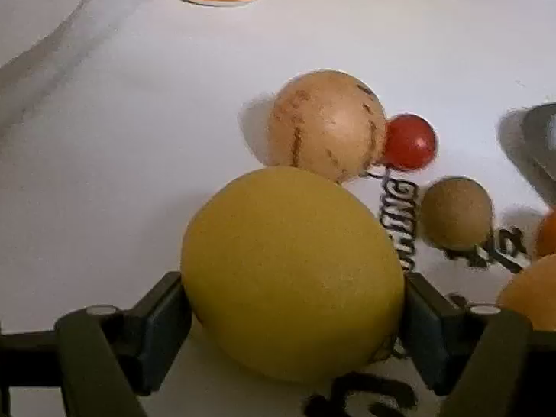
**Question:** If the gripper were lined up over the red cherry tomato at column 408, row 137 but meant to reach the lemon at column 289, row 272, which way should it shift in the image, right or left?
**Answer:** Left.

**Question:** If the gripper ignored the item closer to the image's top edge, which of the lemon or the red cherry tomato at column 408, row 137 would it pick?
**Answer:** The lemon.

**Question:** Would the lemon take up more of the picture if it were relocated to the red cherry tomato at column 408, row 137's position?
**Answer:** No.

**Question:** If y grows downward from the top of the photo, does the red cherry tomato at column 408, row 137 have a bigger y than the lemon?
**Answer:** No.

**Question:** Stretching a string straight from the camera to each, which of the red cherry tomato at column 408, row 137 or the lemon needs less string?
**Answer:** The lemon.

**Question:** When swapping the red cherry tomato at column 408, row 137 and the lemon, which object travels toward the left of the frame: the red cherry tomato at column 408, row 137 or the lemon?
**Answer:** The red cherry tomato.

